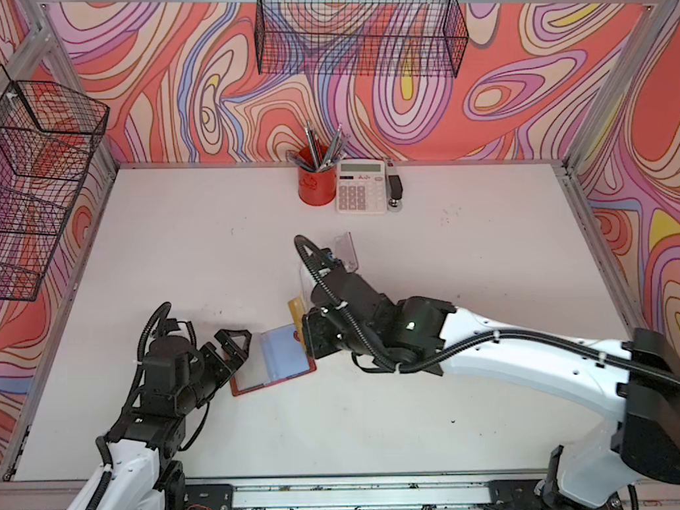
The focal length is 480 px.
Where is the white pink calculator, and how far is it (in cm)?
(361, 185), 117.6 cm
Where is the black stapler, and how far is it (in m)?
(395, 188), 1.129 m
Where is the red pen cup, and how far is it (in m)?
(315, 188), 1.110 m
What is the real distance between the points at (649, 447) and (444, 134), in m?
0.890
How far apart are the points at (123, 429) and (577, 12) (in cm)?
110.0
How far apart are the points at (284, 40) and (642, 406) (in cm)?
89.7
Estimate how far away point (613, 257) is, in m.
1.120
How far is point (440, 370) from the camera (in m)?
0.549
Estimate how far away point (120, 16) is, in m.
0.979
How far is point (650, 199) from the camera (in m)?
0.989
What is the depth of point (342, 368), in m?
0.899
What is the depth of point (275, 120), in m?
1.184
